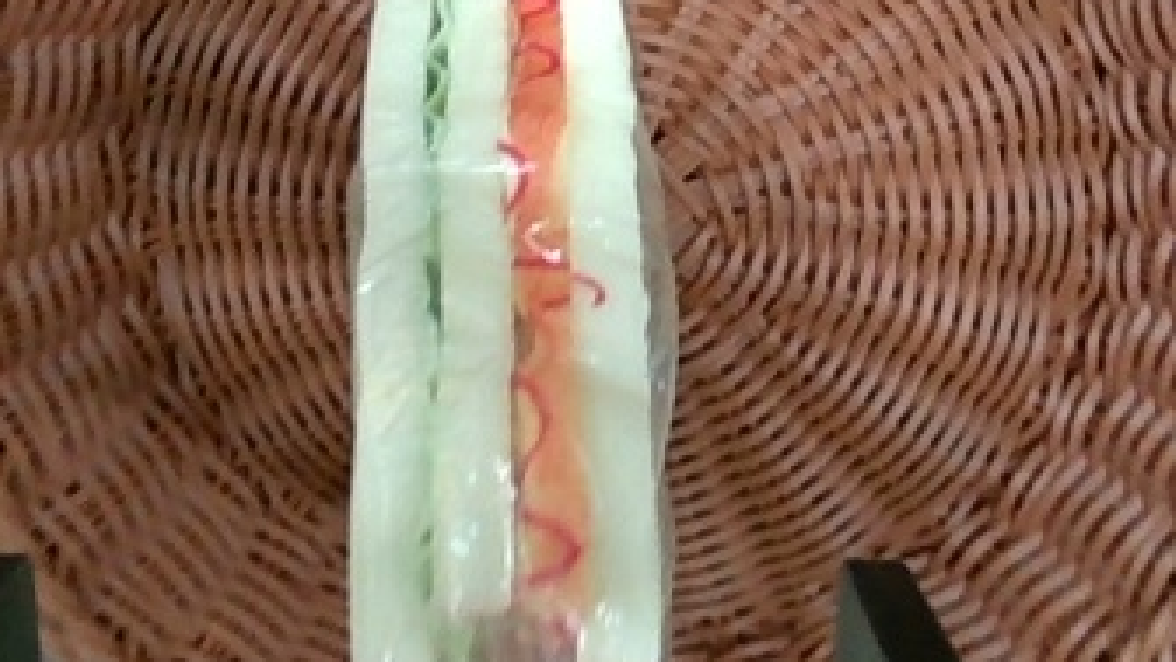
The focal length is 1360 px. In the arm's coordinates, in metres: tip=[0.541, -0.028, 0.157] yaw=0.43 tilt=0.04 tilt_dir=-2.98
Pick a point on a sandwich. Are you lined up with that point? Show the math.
Sandwich: pixel (502, 338)
Where the gripper would land: (482, 427)
Error right in the picture ≈ 0.002 m
Error up in the picture ≈ 0.011 m
Picture right, in the arm's axes = (cos(yaw), sin(yaw)) = (cos(0.43), sin(0.43)) = (0.909, 0.417)
Picture up, in the arm's axes = (-sin(yaw), cos(yaw)) = (-0.417, 0.909)
Move = error right · picture right + error up · picture up = 0.002 · (0.909, 0.417) + 0.011 · (-0.417, 0.909) = (-0.003, 0.011) m
Target = tip + move = (0.541, -0.028) + (-0.003, 0.011) = (0.538, -0.017) m
Distance to move = √((-0.003)² + 0.011²) = 0.011 m
Lined up (within 0.02 m)? 0.011 < 0.02, so yes
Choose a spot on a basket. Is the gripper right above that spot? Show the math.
Basket: pixel (1030, 166)
Where the gripper would land: (482, 427)
Error right in the picture ≈ 0.112 m
Error up in the picture ≈ 0.024 m
Picture right, in the arm's axes = (cos(yaw), sin(yaw)) = (cos(0.43), sin(0.43)) = (0.909, 0.417)
Picture up, in the arm's axes = (-sin(yaw), cos(yaw)) = (-0.417, 0.909)
Move = error right · picture right + error up · picture up = 0.112 · (0.909, 0.417) + 0.024 · (-0.417, 0.909) = (0.092, 0.069) m
Target = tip + move = (0.541, -0.028) + (0.092, 0.069) = (0.633, 0.041) m
Distance to move = √(0.092² + 0.069²) = 0.115 m
Lined up (within 0.02 m)? 0.115 ≥ 0.02, so no
